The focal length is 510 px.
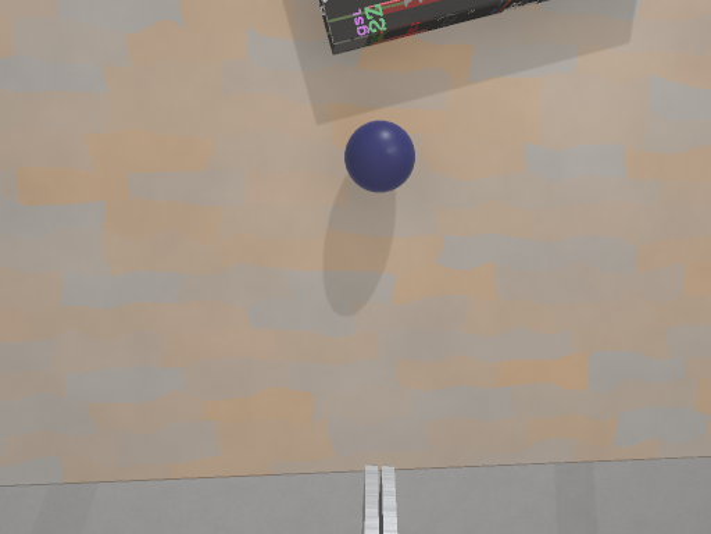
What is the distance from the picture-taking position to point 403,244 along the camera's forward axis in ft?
1.110

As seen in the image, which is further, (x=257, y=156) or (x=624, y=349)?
(x=624, y=349)

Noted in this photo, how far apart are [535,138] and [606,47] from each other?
75mm

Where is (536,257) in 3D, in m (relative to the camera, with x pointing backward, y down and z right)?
(-0.349, -0.006, 0.123)

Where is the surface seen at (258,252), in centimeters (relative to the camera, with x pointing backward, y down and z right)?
(-33.0, -0.9, -6.2)

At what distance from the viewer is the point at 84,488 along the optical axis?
121.6 cm

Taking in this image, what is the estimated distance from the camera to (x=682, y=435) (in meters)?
0.373

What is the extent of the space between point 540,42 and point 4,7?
328 millimetres

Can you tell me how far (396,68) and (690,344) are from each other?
283mm

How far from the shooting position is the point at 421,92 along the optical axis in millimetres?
330

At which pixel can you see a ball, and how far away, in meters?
[379, 156], 0.289 meters

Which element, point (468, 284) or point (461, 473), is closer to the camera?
point (468, 284)

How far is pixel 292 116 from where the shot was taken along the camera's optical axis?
0.323 m

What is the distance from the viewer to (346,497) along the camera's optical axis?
128.4 centimetres

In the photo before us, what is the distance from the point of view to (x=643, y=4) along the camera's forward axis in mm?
339

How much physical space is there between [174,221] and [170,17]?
4.85 inches

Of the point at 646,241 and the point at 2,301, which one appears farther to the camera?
the point at 646,241

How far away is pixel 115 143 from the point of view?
12.38 inches
